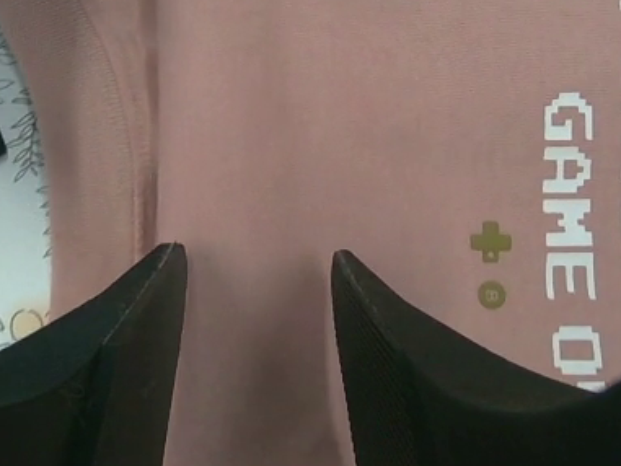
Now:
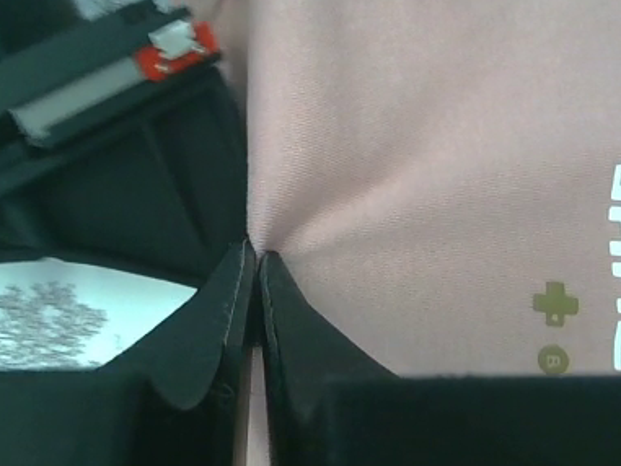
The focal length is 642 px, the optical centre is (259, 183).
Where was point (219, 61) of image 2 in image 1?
moved
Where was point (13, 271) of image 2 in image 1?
out of view
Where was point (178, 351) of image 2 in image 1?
on the gripper
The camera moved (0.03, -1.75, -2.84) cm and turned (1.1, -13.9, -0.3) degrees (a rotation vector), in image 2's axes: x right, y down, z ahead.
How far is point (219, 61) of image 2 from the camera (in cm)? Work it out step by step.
Same point in image 1: it moved, so can't triangulate
Depth ~ 16.1 cm
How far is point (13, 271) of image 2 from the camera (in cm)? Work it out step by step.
Same point in image 1: out of view, so can't triangulate
Depth ~ 22.6 cm
